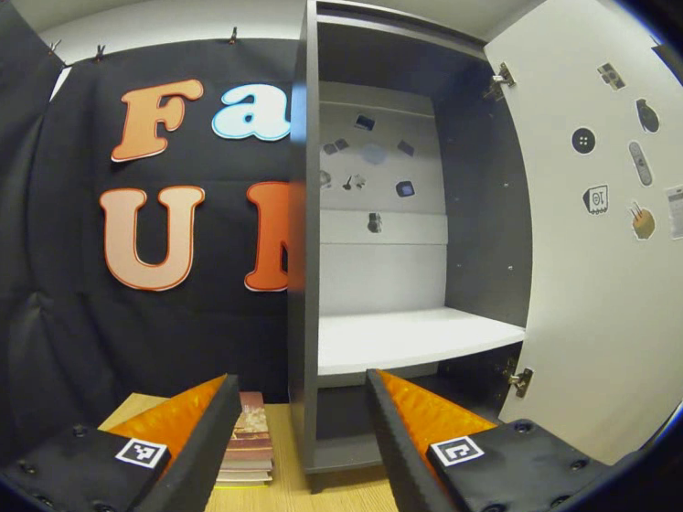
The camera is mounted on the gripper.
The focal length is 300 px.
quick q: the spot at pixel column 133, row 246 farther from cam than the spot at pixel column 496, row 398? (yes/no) Yes
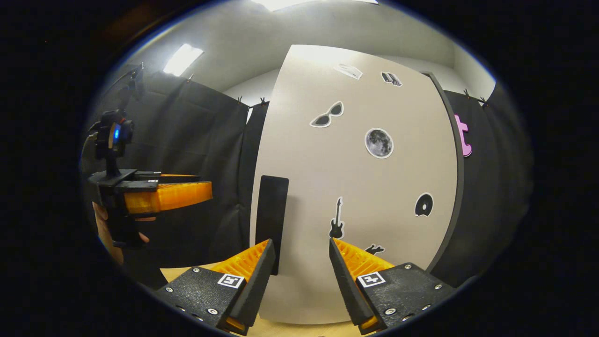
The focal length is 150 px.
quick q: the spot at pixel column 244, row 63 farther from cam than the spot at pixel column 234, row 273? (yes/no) Yes
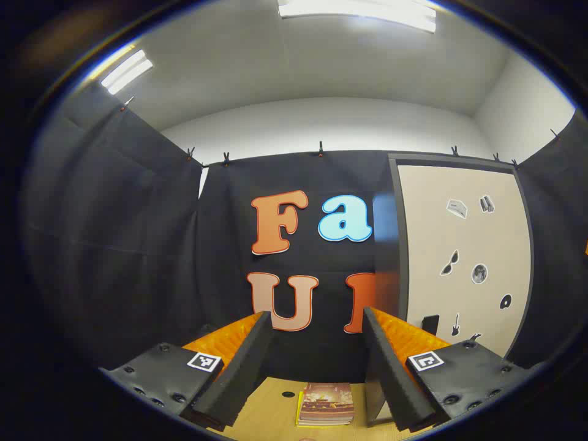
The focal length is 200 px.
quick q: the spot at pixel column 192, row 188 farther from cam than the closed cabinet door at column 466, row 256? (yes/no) Yes
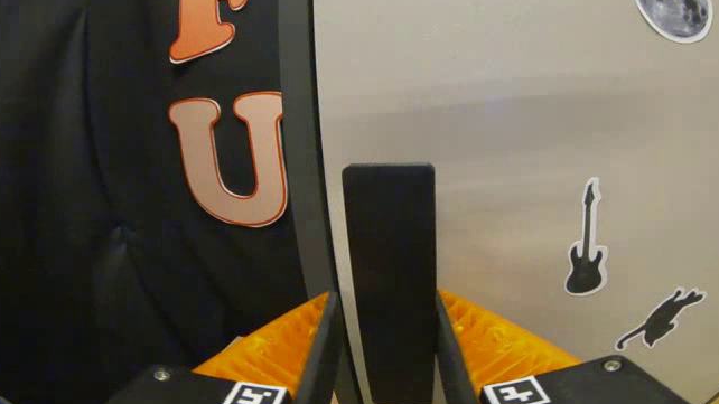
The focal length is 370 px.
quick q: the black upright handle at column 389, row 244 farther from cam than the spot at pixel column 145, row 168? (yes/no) No
